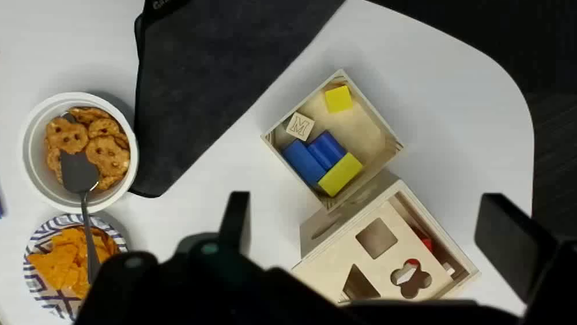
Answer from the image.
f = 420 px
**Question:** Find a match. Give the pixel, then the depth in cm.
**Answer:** No match in this image

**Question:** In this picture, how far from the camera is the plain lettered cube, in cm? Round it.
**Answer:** 56

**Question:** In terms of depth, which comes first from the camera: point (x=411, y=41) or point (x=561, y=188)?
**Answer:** point (x=411, y=41)

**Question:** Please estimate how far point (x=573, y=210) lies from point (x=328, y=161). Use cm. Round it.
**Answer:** 122

